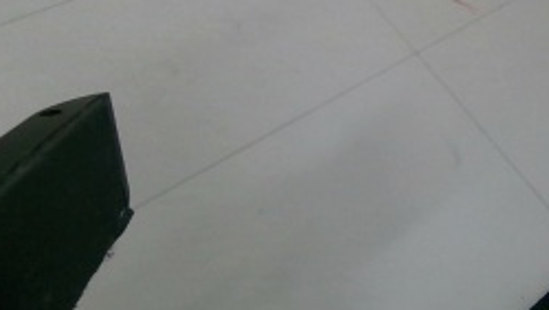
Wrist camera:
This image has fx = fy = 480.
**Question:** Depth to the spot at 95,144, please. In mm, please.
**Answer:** about 82 mm

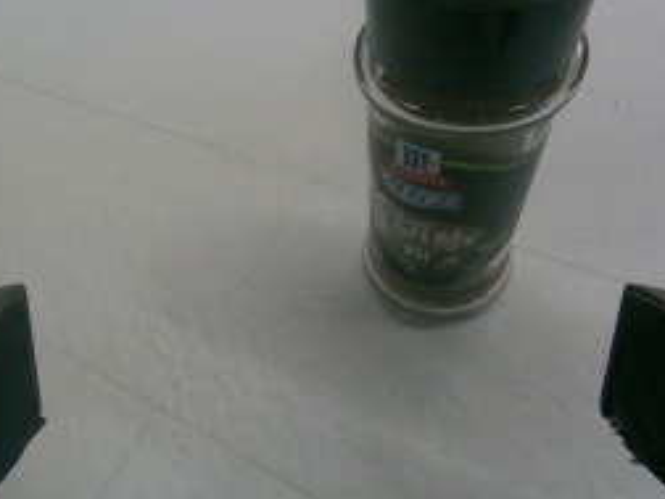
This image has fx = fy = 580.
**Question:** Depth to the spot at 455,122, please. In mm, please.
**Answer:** about 106 mm

